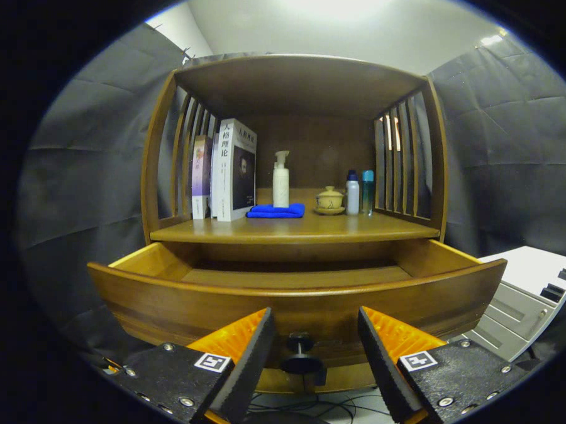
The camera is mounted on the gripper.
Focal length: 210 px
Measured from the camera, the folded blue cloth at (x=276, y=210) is 51.2 cm away.
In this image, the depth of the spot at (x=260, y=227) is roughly 37.8 cm.
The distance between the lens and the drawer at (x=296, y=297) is 14.5 cm.
